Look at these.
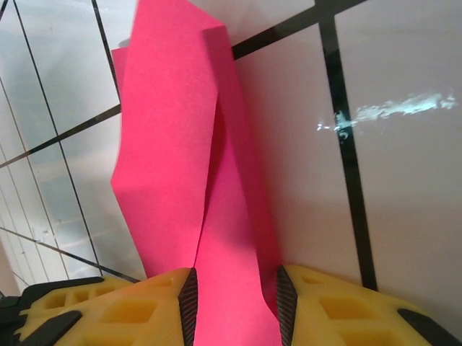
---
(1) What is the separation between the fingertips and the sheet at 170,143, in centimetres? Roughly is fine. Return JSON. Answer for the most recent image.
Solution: {"answer_cm": 6}
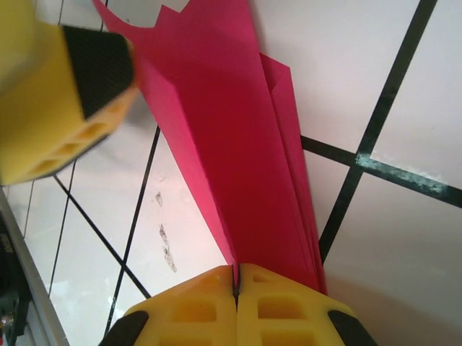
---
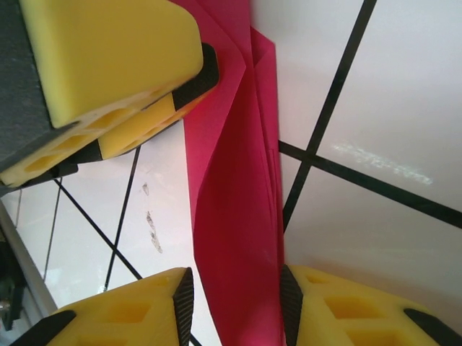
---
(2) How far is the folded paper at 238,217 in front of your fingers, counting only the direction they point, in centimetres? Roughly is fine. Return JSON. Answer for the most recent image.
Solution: {"answer_cm": 2}
